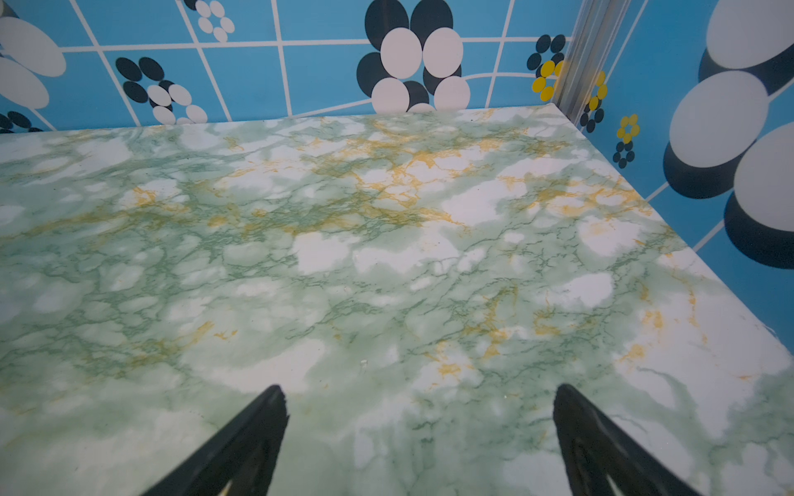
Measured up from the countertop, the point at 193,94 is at 16 millimeters.
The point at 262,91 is 16 millimeters above the countertop.
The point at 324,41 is 68 millimeters above the countertop.
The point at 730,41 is 110 millimeters above the countertop.
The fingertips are 73 millimeters off the countertop.
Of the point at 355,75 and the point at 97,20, the point at 355,75 is lower.
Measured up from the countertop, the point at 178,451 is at 0 millimeters.
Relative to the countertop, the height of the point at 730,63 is 97 millimeters.
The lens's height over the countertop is 177 millimeters.
